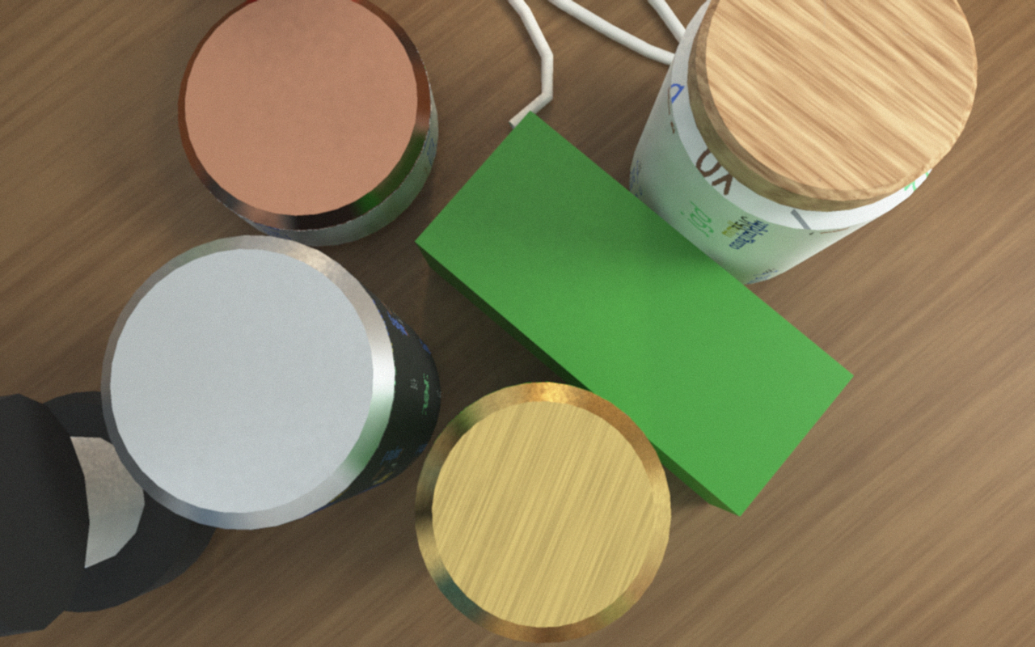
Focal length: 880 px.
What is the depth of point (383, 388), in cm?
19.5
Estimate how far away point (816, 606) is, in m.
0.306
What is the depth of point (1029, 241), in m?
0.320
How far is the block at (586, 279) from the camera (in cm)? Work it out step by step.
Real size ≈ 13.0 cm
Edge pixels: (467, 182), (793, 449)
Size in the image = √((793 − 467)² + (449 − 182)²) = 421 px
Depth = focal length × real size ÷ size in the image = 880 × 13.0 ÷ 421 = 27.2 cm
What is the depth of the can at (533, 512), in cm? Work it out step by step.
Real size ≈ 5.2 cm
Edge pixels: (415, 512), (670, 512)
Size in the image = 670 − 415 = 255 px
Depth = focal length × real size ÷ size in the image = 880 × 5.2 ÷ 255 = 17.9 cm
